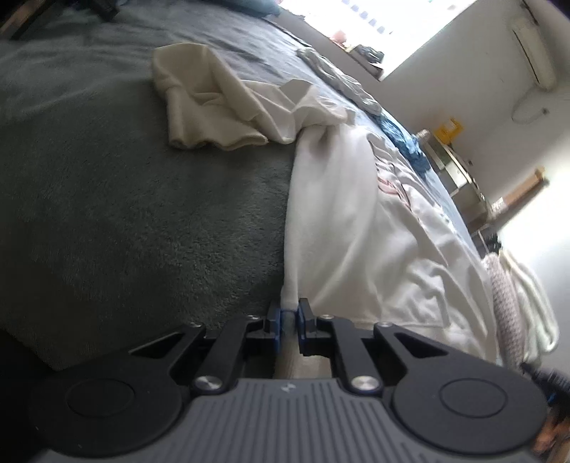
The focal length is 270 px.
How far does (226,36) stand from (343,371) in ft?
2.073

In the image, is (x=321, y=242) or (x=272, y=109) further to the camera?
(x=272, y=109)

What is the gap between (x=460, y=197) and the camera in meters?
1.796

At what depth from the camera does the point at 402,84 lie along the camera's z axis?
1.899 m

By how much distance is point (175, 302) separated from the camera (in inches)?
4.72

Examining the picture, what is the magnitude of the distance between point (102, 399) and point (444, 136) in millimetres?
2723

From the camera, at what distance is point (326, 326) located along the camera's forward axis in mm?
104

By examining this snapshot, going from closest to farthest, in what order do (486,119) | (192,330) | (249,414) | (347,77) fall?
(249,414) < (192,330) < (347,77) < (486,119)

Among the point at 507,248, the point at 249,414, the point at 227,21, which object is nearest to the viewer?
the point at 249,414

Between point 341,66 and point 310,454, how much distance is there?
7.968ft

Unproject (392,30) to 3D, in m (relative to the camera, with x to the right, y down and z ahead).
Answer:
(1.156, -2.352, 2.034)

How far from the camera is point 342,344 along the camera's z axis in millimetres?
82

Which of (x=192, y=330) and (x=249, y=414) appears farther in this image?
(x=192, y=330)

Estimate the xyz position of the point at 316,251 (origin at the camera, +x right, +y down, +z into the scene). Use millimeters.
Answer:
(21, 4, 189)

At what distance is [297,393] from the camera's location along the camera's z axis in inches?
2.40

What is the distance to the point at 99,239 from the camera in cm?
10.7

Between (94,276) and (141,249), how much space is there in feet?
0.098

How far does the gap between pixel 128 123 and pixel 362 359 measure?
0.656ft

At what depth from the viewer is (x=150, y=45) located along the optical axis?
23.3cm

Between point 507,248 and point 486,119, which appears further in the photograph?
point 486,119

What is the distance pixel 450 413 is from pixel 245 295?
121 millimetres

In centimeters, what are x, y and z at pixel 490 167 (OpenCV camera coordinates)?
(198.8, -76.1, 194.9)

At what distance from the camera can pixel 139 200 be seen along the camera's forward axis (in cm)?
13.3
